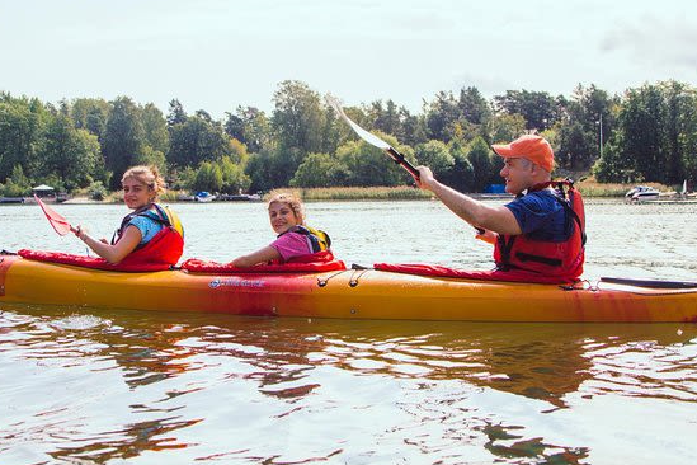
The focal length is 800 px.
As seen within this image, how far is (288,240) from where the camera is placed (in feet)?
25.4

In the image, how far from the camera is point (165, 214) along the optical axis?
8225 millimetres

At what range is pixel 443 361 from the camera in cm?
588

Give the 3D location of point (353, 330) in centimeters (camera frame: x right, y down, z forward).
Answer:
(4, 86, 706)

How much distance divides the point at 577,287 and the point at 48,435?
14.6 ft

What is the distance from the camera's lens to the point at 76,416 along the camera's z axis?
4612mm

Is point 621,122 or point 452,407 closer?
point 452,407

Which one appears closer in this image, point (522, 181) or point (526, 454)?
point (526, 454)

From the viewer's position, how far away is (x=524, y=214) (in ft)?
20.7

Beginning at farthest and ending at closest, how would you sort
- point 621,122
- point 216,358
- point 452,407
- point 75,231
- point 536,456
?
point 621,122 → point 75,231 → point 216,358 → point 452,407 → point 536,456

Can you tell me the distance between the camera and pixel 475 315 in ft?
22.7

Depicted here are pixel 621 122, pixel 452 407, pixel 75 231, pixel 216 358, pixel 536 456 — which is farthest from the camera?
pixel 621 122

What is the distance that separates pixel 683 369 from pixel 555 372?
893mm

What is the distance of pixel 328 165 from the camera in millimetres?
79088

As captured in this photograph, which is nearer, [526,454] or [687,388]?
[526,454]

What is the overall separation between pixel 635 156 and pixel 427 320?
72339mm

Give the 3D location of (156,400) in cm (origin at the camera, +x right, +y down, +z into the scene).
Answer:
(-118, 103, 492)

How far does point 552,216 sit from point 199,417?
329 centimetres

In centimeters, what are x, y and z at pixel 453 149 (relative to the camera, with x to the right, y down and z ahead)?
(1042, -824, 7986)

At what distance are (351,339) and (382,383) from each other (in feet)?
4.68

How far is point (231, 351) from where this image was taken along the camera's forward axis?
6.32 metres

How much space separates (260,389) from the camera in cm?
515

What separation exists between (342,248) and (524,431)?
14042mm
